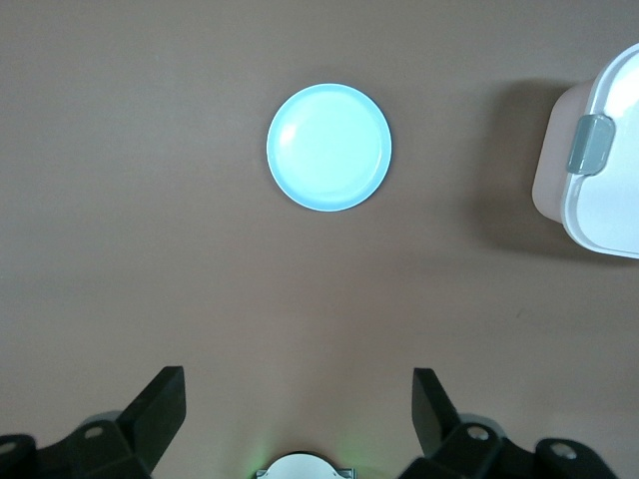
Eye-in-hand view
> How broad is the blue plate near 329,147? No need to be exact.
187 millimeters or so.
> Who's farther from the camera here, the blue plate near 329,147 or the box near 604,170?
The blue plate is deeper.
